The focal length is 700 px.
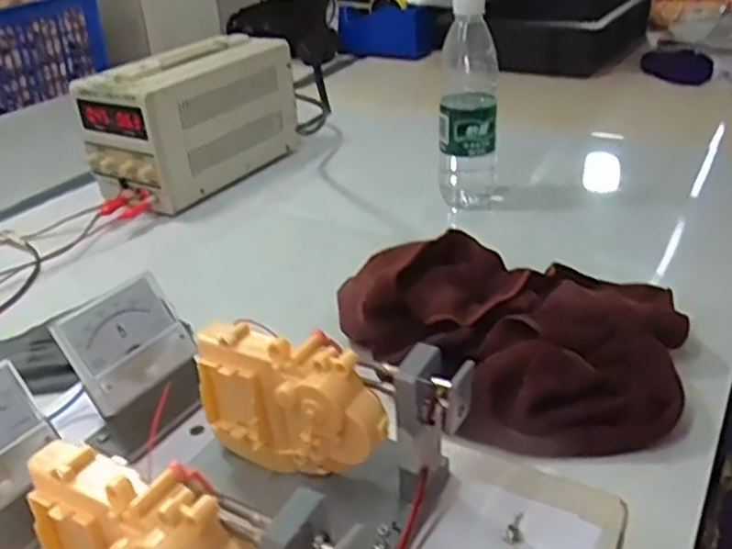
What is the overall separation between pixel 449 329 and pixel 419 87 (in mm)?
832

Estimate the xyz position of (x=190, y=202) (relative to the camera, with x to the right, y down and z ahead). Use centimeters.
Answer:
(-20.8, -8.5, 82.7)

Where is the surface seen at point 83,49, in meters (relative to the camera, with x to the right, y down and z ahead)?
(-0.835, -0.667, 2.064)

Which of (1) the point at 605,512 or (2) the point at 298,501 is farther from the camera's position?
(1) the point at 605,512

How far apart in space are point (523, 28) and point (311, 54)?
0.42 metres

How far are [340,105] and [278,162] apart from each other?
47.4 cm

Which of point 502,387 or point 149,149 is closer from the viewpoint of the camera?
point 502,387

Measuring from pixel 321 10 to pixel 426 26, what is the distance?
0.810ft

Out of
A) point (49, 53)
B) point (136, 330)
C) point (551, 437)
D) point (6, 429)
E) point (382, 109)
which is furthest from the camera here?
point (49, 53)

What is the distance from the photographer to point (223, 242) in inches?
30.05

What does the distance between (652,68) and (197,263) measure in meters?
0.90

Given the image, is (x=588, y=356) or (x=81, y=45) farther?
(x=81, y=45)

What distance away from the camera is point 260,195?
0.85 m

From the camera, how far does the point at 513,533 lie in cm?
31.4

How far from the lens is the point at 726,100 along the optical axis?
3.865 ft

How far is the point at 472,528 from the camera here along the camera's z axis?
324 millimetres

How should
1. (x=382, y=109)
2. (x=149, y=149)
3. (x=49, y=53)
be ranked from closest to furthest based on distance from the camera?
(x=149, y=149), (x=382, y=109), (x=49, y=53)

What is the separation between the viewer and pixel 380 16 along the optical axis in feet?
4.54

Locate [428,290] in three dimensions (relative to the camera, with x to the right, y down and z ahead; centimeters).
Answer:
(4.6, 1.2, 51.4)

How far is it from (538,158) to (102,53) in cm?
145.8

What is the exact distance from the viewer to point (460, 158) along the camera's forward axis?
751 millimetres

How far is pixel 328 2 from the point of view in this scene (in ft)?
4.78

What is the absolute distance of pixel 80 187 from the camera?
2.880 ft
